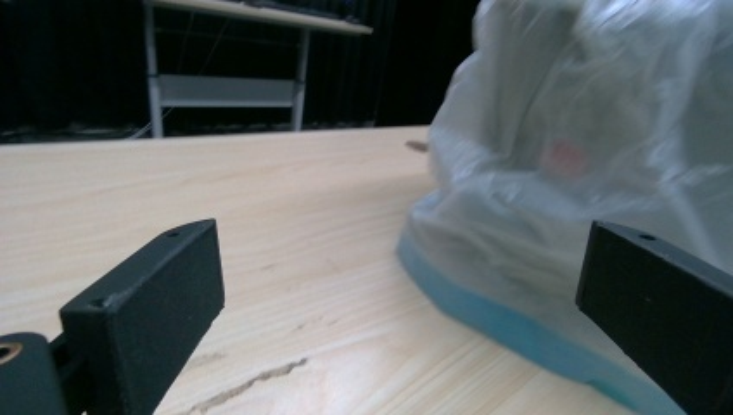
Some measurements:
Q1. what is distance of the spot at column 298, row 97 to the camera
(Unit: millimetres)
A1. Approx. 2112 millimetres.

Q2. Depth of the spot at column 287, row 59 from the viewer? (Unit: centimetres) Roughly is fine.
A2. Approx. 211 centimetres.

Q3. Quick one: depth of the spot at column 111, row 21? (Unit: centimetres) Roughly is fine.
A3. Approx. 175 centimetres.

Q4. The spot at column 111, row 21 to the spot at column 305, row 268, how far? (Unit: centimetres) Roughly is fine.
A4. Approx. 209 centimetres.

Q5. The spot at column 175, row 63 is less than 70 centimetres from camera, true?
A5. No.

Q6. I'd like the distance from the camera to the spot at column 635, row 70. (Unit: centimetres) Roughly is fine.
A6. Approx. 18 centimetres.

